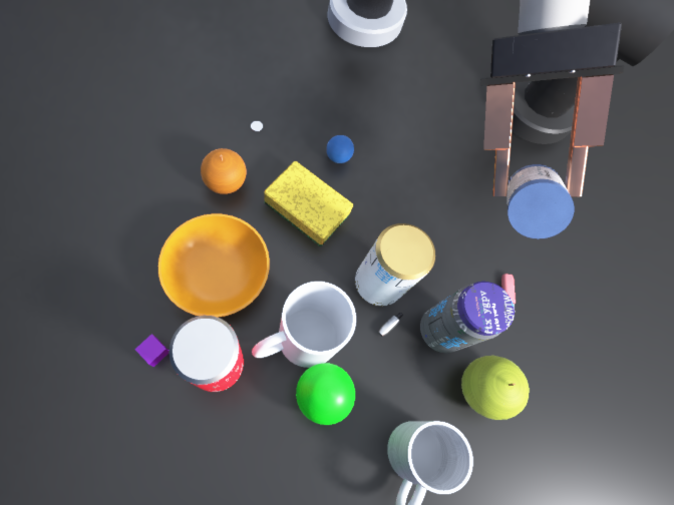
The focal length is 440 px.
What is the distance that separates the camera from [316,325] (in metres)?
0.555

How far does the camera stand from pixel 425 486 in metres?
0.441

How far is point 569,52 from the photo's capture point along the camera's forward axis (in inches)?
15.17

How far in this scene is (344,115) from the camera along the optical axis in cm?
68.3

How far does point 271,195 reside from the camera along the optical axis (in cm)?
57.8

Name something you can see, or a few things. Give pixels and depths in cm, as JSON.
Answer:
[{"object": "can", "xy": [394, 264], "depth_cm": 47.3}, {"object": "cube", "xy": [152, 351], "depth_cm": 49.1}, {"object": "plug", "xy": [389, 325], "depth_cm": 56.2}]

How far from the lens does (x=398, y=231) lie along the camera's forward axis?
487 millimetres

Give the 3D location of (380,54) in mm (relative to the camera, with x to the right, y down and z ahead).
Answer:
(71, -330, 740)

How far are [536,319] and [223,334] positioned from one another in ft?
1.385

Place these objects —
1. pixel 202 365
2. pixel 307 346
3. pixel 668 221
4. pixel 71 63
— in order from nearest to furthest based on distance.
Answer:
pixel 202 365, pixel 307 346, pixel 71 63, pixel 668 221

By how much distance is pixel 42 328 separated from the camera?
50.1cm

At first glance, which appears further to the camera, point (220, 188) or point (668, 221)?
point (668, 221)

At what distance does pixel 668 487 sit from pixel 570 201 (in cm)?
41.1

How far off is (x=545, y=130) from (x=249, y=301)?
51.1cm

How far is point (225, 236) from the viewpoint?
0.568m

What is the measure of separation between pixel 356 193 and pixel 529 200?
10.77 inches

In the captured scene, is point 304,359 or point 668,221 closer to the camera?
point 304,359

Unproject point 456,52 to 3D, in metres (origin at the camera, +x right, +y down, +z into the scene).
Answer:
(0.201, -0.340, 0.767)
